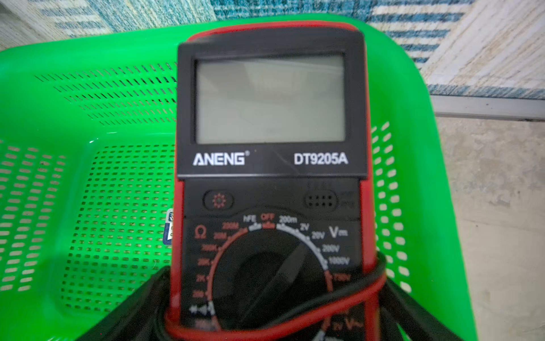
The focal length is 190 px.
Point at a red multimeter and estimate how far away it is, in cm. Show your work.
Pixel: (275, 253)
Endpoints: (176, 180), (371, 181)
Apparent size = √((371 − 176)² + (181 − 180)²) = 195 px
Actual size ≈ 8.5 cm
Distance from the camera = focal length × actual size ÷ apparent size = 190 × 8.5 ÷ 195 = 8.3 cm
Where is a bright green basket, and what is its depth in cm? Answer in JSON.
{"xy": [88, 97], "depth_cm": 19.7}
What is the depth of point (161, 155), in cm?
23.1
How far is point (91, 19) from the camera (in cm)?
20.7
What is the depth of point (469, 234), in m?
0.17
